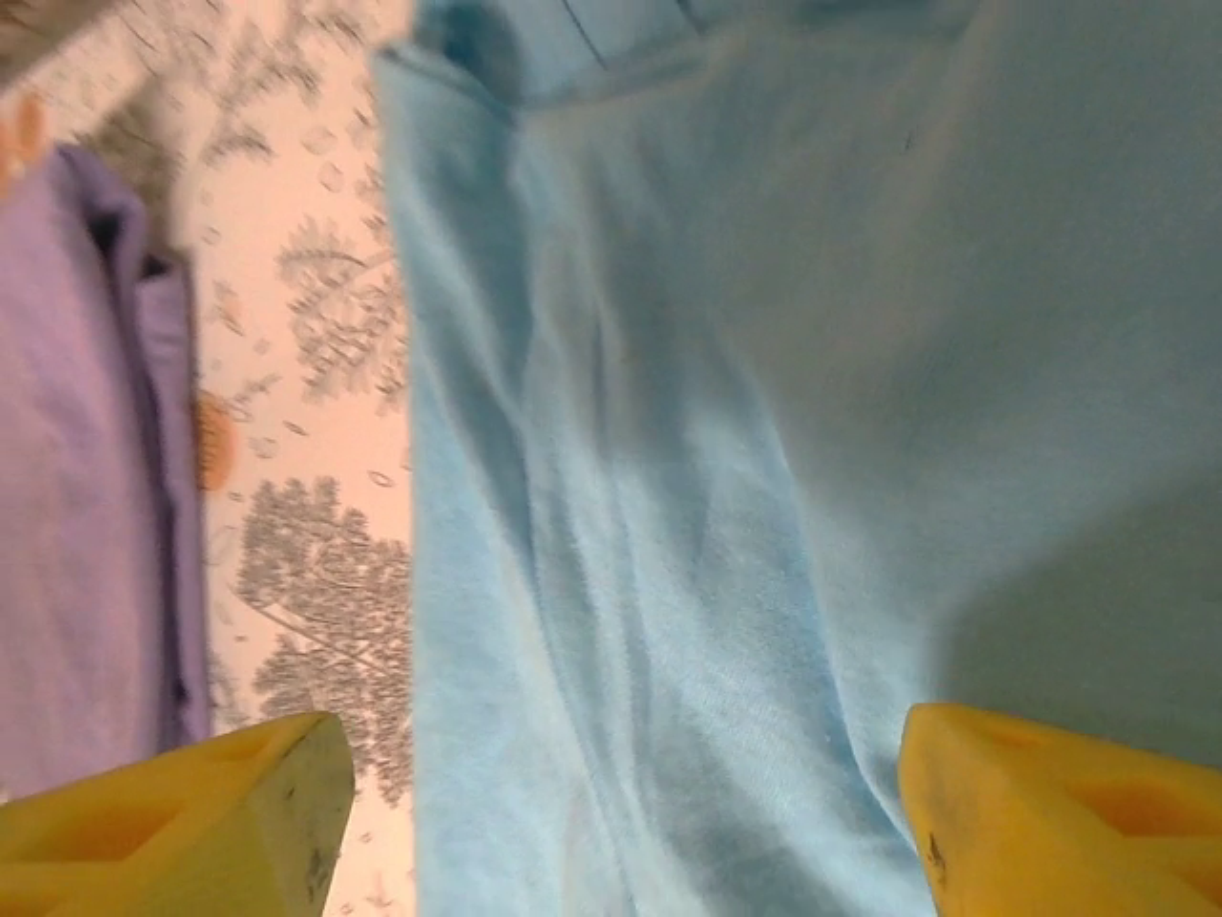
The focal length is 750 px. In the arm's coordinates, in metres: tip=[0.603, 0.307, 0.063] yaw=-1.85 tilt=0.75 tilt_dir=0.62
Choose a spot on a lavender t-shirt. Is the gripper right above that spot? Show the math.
Lavender t-shirt: at (86, 478)
Where the gripper would land: (740, 679)
Error right in the picture ≈ -0.209 m
Error up in the picture ≈ 0.032 m
Picture right, in the arm's axes = (cos(yaw), sin(yaw)) = (cos(-1.85), sin(-1.85)) = (-0.276, -0.961)
Picture up, in the arm's axes = (-sin(yaw), cos(yaw)) = (0.961, -0.276)
Move = error right × picture right + error up × picture up = -0.209 × (-0.276, -0.961) + 0.032 × (0.961, -0.276) = (0.088, 0.192) m
New position = tip + move = (0.603, 0.307) + (0.088, 0.192) = (0.691, 0.499) m
Distance to move = √(0.088² + 0.192²) = 0.211 m
Lined up (within 0.02 m)? 0.211 ≥ 0.02, so no
